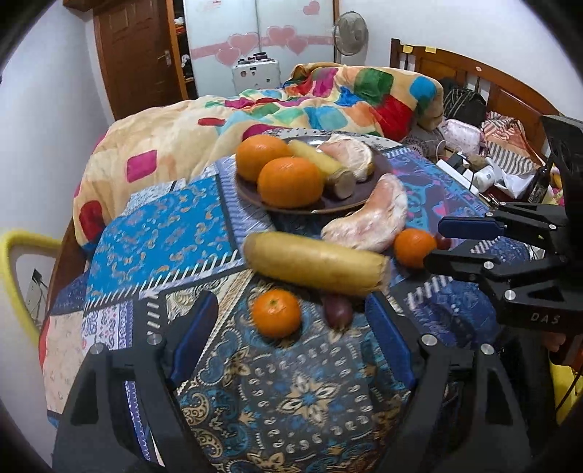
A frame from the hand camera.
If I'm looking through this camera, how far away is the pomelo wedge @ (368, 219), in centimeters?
18 centimeters

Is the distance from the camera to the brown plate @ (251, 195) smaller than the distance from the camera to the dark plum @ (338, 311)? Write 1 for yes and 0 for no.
0

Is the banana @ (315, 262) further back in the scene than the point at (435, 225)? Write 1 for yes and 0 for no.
0

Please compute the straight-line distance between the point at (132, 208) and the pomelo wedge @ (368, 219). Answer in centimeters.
43 centimeters

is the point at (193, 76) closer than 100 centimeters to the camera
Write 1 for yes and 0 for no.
0

